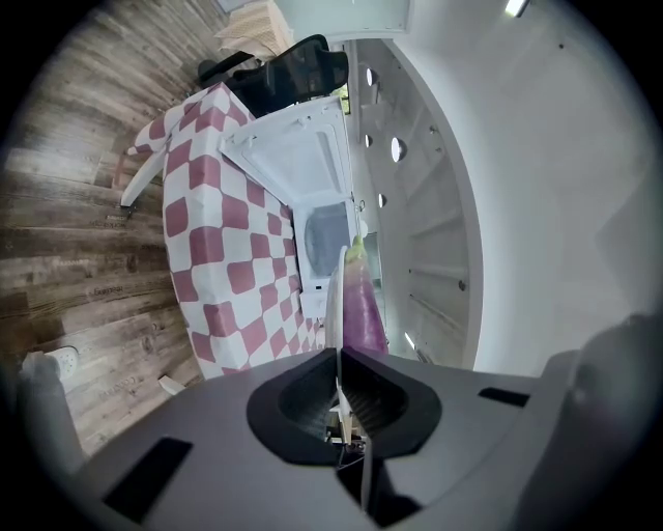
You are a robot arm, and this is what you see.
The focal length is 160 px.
1. closer one? the point at 222,173 / the point at 357,180
the point at 222,173
2. closer one? the point at 458,176 / the point at 391,239
the point at 458,176
3. closer one? the point at 409,143 / the point at 470,248
the point at 470,248
4. How far is the point at 397,215 from where the picture was taken?
4.92 m
5. Checking: how far is the point at 397,215 from the point at 357,180?
1.87 m
6. How far would I have to move to get from the point at 409,143 to the point at 470,248 in a straight line?
4.02 m
